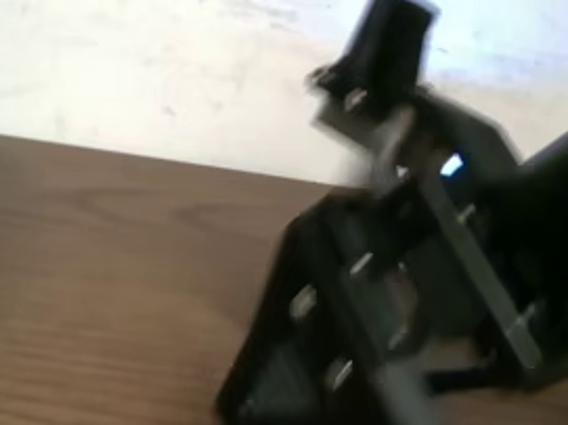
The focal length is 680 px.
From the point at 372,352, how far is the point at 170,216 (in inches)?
14.45

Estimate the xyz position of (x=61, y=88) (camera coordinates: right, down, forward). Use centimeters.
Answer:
(-18.1, -10.0, 56.2)

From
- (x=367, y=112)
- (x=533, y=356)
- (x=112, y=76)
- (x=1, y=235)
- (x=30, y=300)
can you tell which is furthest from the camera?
(x=112, y=76)

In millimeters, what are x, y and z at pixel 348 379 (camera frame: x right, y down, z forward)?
(16, 41, 164)

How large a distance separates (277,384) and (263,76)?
0.426 meters

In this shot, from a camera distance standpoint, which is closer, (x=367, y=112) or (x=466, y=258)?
(x=466, y=258)

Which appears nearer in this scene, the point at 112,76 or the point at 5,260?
the point at 5,260

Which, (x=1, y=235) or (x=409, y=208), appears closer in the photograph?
(x=409, y=208)

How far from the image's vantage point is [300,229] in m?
0.177

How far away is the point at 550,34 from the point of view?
0.599 metres

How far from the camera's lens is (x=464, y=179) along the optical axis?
19.5cm

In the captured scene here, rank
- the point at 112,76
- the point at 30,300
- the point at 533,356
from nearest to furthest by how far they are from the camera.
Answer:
the point at 533,356 < the point at 30,300 < the point at 112,76

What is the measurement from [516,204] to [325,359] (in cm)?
6.8

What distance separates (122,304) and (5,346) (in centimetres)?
7.6

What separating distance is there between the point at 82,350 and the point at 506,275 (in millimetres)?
246

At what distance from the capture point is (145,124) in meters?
0.584

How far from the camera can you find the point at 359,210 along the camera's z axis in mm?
187

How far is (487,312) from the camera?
167 mm

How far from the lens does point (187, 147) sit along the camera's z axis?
599mm

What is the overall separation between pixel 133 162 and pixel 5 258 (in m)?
0.183

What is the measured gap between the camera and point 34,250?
1.405 ft

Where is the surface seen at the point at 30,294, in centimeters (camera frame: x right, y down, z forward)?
(-14.7, 4.8, 38.8)

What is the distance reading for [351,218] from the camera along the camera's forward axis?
7.24 inches
